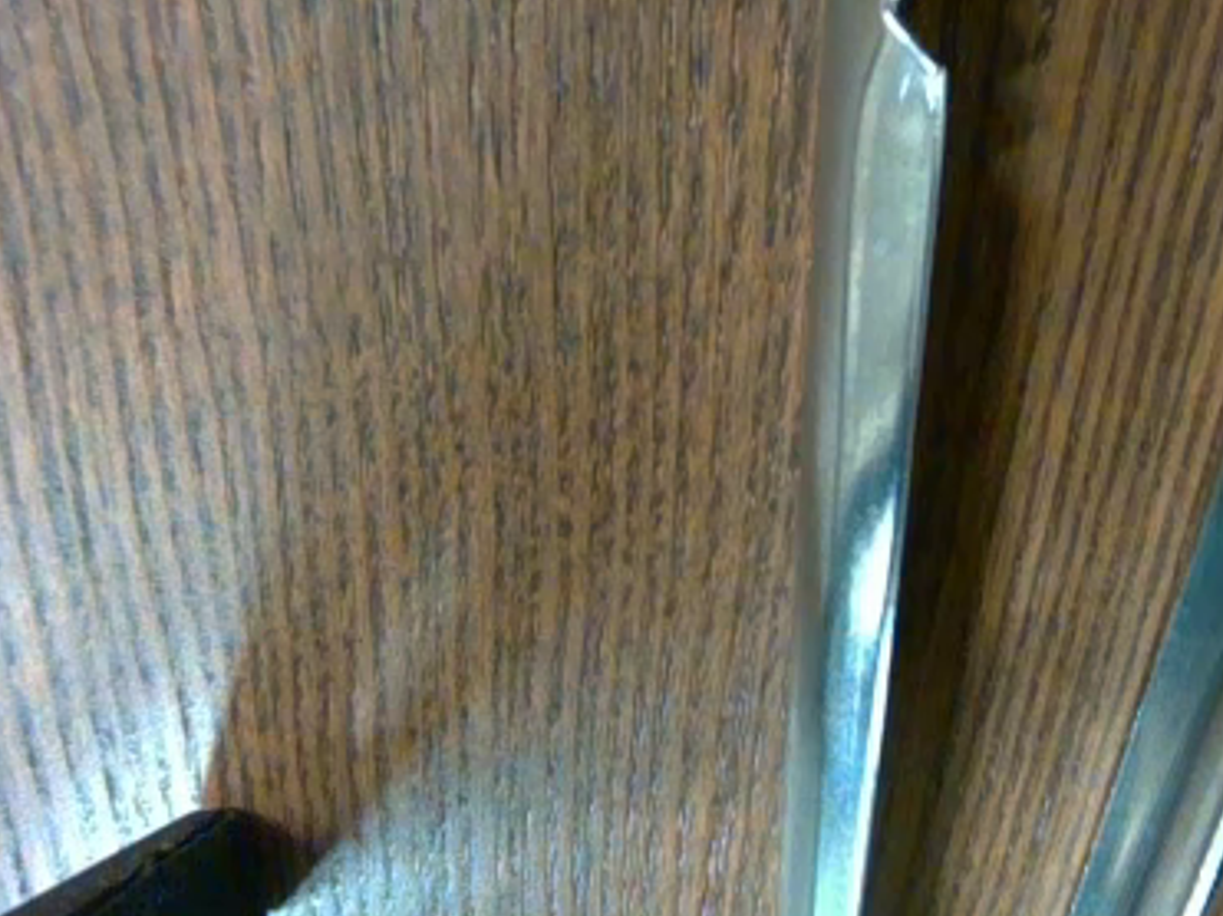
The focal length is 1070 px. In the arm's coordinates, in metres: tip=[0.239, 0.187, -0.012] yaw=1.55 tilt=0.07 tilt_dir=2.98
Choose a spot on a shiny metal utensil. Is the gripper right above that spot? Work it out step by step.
Shiny metal utensil: at (881, 84)
Spot straight below the gripper: (760, 853)
Offset right in the picture ≈ 0.008 m
Offset up in the picture ≈ 0.065 m
Picture right, in the arm's axes = (cos(yaw), sin(yaw)) = (cos(1.55), sin(1.55)) = (0.021, 1.000)
Picture up, in the arm's axes = (-sin(yaw), cos(yaw)) = (-1.000, 0.021)
Move = offset right × picture right + offset up × picture up = 0.008 × (0.021, 1.000) + 0.065 × (-1.000, 0.021) = (-0.065, 0.009) m
Target = tip + move = (0.239, 0.187) + (-0.065, 0.009) = (0.174, 0.196) m
Length of the move = √((-0.065)² + 0.009²) = 0.066 m
Lined up (within 0.02 m)? 0.066 ≥ 0.02, so no
